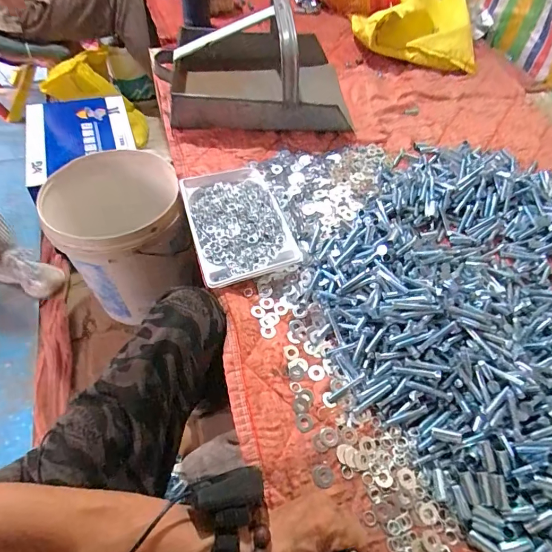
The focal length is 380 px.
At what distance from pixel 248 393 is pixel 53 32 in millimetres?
1208

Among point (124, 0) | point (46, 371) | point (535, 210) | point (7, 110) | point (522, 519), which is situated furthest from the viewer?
point (7, 110)

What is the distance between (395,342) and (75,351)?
32.13 inches

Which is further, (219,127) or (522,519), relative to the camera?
(219,127)

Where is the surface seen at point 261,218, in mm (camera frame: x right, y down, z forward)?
(-25, -97, 642)

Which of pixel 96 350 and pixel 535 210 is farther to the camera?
pixel 96 350

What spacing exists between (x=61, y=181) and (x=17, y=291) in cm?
38.3

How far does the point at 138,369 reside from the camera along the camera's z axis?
0.463 m

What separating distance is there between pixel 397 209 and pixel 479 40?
30.32 inches

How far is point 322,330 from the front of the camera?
1.795 feet

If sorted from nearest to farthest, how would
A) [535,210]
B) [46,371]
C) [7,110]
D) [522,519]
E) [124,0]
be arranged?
[522,519]
[535,210]
[46,371]
[124,0]
[7,110]

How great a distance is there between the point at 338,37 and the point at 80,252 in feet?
2.810

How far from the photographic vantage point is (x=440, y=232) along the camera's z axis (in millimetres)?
672

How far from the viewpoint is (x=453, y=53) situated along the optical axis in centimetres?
92.4

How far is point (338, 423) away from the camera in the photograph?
0.486 m

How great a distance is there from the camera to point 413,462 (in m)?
0.466

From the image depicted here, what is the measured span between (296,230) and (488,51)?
0.894m

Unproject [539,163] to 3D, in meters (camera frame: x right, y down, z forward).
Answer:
(0.531, -0.227, 0.782)

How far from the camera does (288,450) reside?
1.520ft

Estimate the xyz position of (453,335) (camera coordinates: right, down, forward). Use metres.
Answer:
(0.232, 0.077, 0.508)

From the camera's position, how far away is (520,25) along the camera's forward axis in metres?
0.977

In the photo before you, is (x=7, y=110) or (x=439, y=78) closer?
(x=439, y=78)

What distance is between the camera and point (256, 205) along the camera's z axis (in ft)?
2.166
